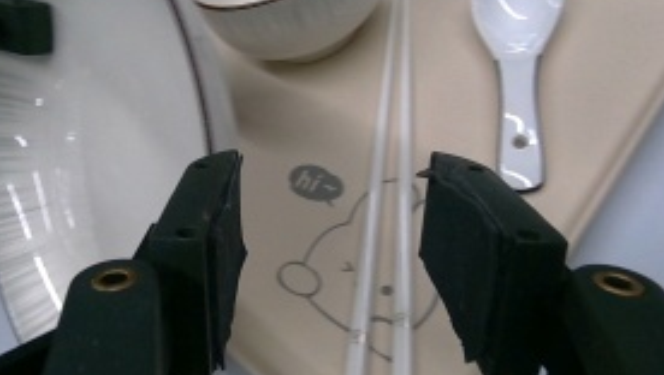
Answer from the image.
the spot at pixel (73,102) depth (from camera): 22.1 centimeters
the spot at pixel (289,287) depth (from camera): 22.6 centimeters
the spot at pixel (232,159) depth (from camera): 10.2 centimeters
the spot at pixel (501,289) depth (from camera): 8.0 centimeters
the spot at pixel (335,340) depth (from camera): 20.6 centimeters
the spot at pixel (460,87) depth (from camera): 26.1 centimeters
